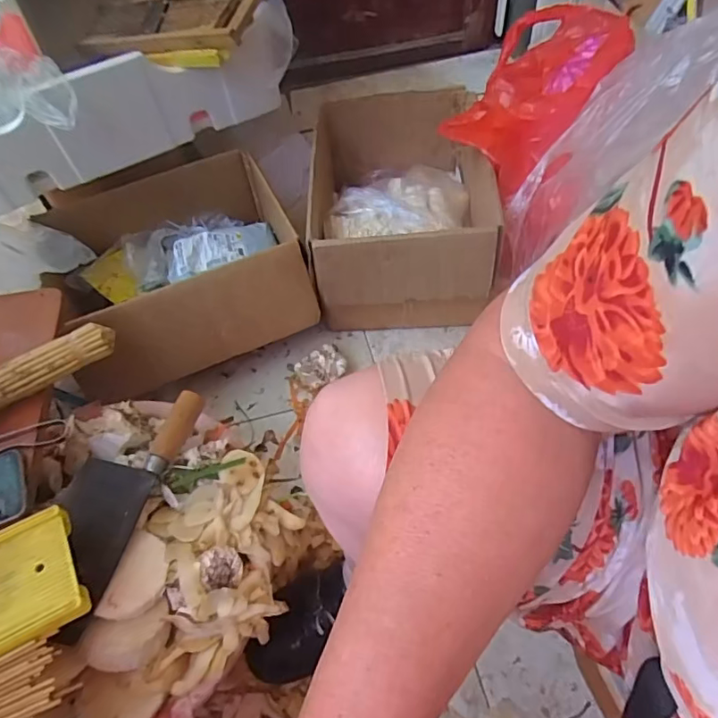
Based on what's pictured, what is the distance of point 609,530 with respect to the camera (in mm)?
313

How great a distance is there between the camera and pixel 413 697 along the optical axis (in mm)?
186

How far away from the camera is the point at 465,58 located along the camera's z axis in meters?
1.501

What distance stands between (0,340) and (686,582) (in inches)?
29.07

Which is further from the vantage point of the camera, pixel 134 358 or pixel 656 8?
pixel 656 8

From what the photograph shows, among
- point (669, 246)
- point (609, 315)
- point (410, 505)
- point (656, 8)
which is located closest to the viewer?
point (669, 246)

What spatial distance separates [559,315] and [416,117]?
937mm

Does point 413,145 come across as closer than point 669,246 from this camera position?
No

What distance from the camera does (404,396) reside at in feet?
0.991

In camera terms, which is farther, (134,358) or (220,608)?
(134,358)

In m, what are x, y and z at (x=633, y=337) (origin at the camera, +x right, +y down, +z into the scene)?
(0.098, -0.008, 0.188)

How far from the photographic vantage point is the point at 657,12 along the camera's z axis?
115.7 cm

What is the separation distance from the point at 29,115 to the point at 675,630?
934mm

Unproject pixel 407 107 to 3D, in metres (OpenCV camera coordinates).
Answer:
(0.093, -0.482, 1.009)

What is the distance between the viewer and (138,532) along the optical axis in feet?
1.784

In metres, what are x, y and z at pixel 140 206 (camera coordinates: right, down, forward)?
(-0.428, -0.298, 1.030)

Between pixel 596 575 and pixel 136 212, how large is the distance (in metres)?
1.013

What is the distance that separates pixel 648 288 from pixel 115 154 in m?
0.922

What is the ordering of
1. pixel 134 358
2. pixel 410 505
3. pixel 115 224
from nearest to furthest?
1. pixel 410 505
2. pixel 134 358
3. pixel 115 224

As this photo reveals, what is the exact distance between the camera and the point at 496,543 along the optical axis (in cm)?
21.4

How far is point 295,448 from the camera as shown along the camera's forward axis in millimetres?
841

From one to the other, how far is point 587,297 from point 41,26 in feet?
3.573

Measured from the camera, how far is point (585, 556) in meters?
0.317
